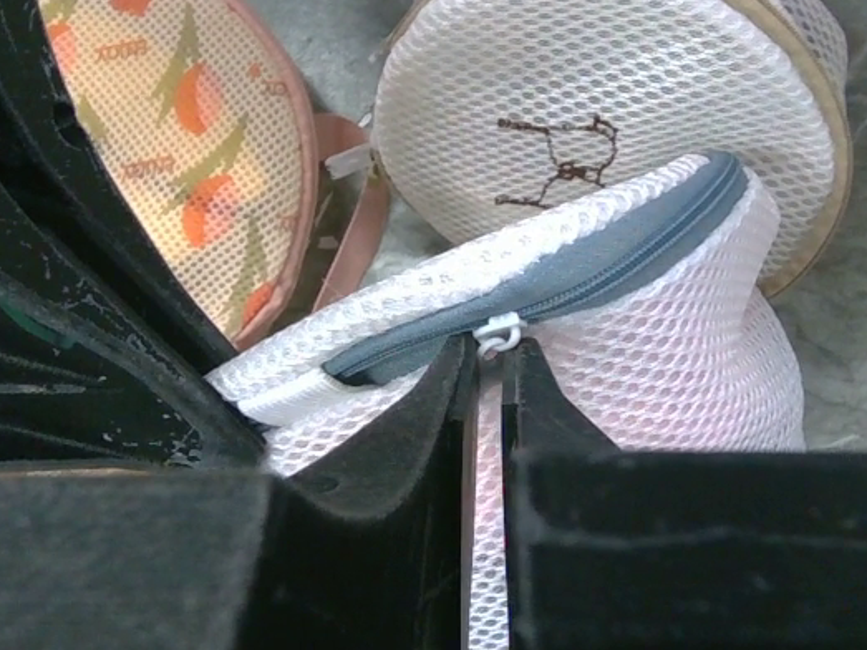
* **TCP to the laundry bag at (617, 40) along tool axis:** 94 mm.
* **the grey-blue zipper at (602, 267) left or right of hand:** Right.
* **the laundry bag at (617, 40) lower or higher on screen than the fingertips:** Higher.
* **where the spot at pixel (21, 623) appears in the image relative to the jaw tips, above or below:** Below.
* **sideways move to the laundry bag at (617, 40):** 31 mm to the right.
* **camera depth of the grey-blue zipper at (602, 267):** 141 mm.
